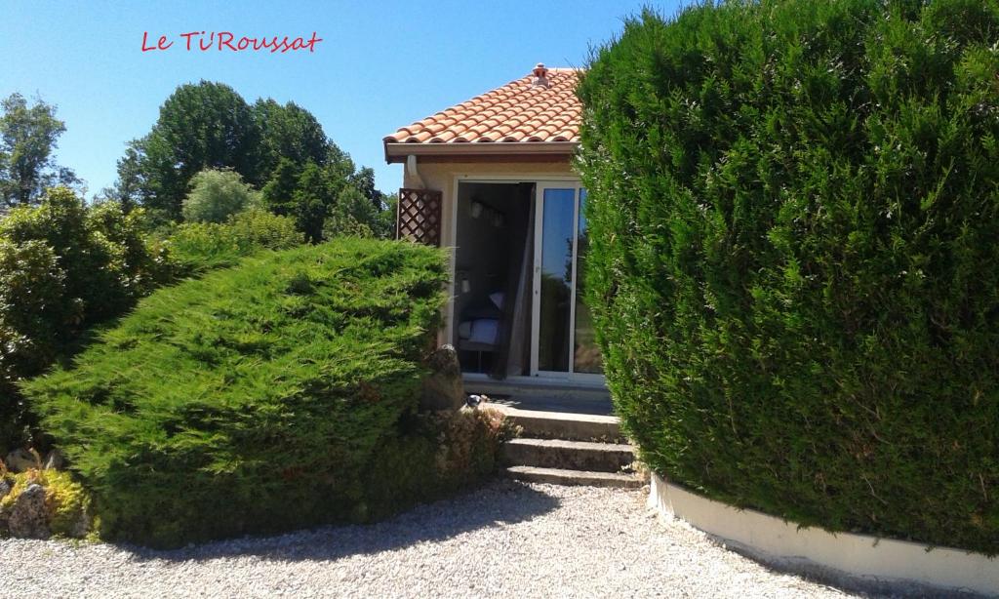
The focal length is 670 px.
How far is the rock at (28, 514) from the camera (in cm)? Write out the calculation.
Opposite edges: (32, 483), (32, 539)
Actual span ≈ 35.0 cm
Span in pixels = 539 − 483 = 56 px
Depth = focal length × actual span / span in pixels = 670 × 35.0 / 56 = 418.8 cm
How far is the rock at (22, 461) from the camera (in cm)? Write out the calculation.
Opposite edges: (4, 464), (38, 455)
Actual span ≈ 24.9 cm
Span in pixels = √((38 − 4)² + (464 − 455)²) = 35 px
Depth = focal length × actual span / span in pixels = 670 × 24.9 / 35 = 476.7 cm
